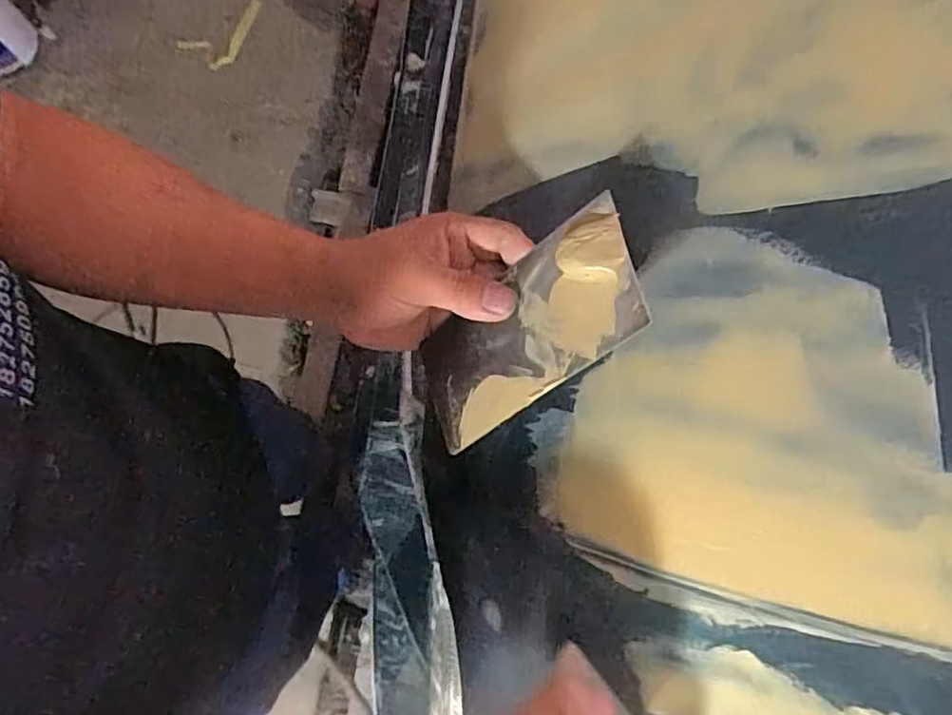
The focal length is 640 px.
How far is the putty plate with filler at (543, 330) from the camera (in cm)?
33.0
